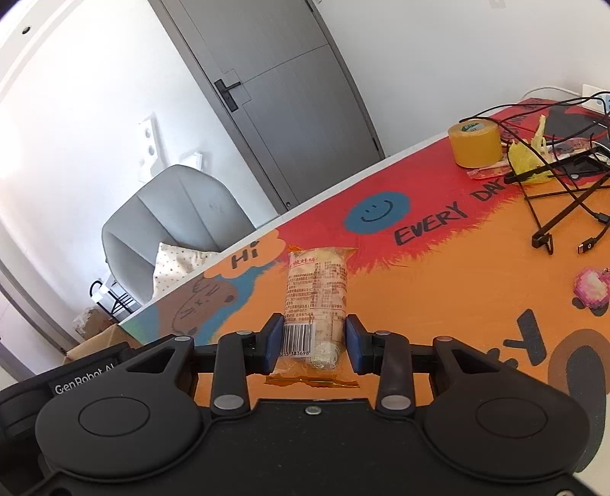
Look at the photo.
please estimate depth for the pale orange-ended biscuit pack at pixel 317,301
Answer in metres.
Approximately 0.143 metres.
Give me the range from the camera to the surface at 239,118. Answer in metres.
I'd estimate 1.613 metres.
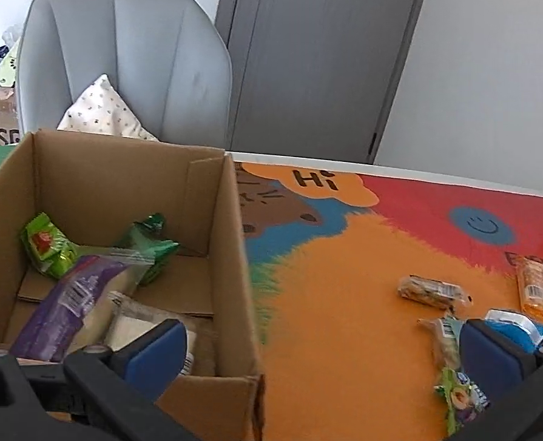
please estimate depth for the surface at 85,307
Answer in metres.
Approximately 0.250 metres.
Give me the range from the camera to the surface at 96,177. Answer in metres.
I'd estimate 0.318 metres.
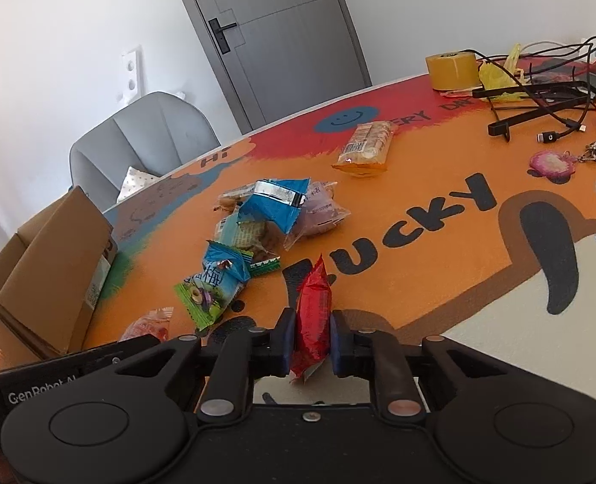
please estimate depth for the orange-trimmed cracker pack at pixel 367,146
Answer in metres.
Approximately 0.276 metres.
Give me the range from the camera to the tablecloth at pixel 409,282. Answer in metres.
I'd estimate 0.178 metres.
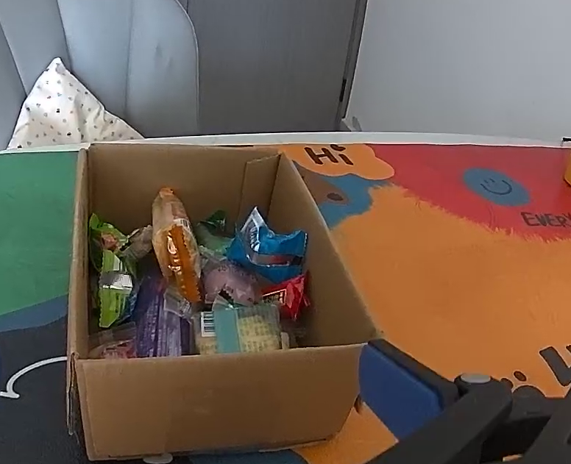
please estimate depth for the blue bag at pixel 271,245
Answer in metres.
Approximately 0.369 metres.
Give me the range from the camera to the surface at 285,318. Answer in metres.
I'd estimate 0.360 metres.
